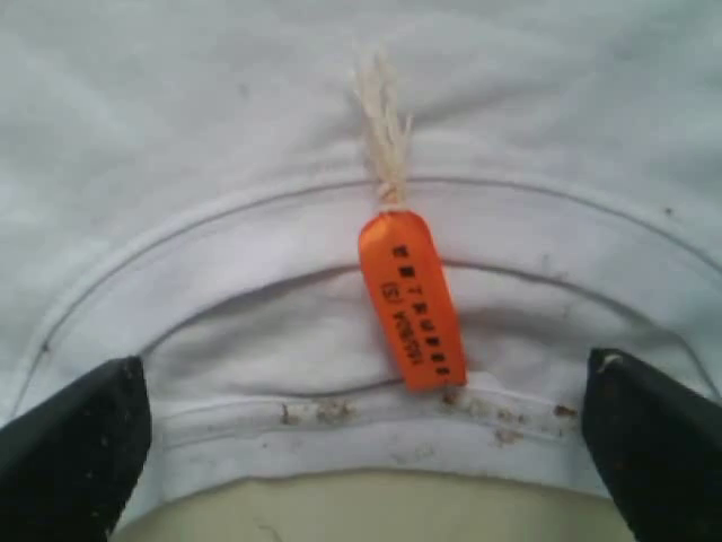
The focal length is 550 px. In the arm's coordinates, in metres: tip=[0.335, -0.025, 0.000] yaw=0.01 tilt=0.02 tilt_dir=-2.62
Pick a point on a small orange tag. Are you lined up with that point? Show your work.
Small orange tag: pixel (412, 299)
Where the gripper would land: (366, 375)
Gap right in the image ≈ 0.008 m
Gap up in the image ≈ 0.024 m
Image right, in the arm's axes = (cos(yaw), sin(yaw)) = (cos(0.01), sin(0.01)) = (1.000, 0.010)
Image up, in the arm's axes = (-sin(yaw), cos(yaw)) = (-0.010, 1.000)
Move = gap right · image right + gap up · image up = 0.008 · (1.000, 0.010) + 0.024 · (-0.010, 1.000) = (0.008, 0.024) m
New position = tip + move = (0.335, -0.025) + (0.008, 0.024) = (0.343, -0.001) m
Length of the move = √(0.008² + 0.024²) = 0.025 m
Lined up (within 0.02 m)? 0.025 ≥ 0.02, so no
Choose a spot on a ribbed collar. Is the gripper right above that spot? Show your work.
Ribbed collar: pixel (282, 425)
Where the gripper would land: (366, 375)
Gap right in the image ≈ -0.020 m
Gap up in the image ≈ -0.016 m
Image right, in the arm's axes = (cos(yaw), sin(yaw)) = (cos(0.01), sin(0.01)) = (1.000, 0.010)
Image up, in the arm's axes = (-sin(yaw), cos(yaw)) = (-0.010, 1.000)
Move = gap right · image right + gap up · image up = -0.020 · (1.000, 0.010) + (-0.016) · (-0.010, 1.000) = (-0.020, -0.016) m
New position = tip + move = (0.335, -0.025) + (-0.020, -0.016) = (0.315, -0.041) m
Length of the move = √((-0.020)² + (-0.016)²) = 0.026 m
Lined up (within 0.02 m)? 0.026 ≥ 0.02, so no
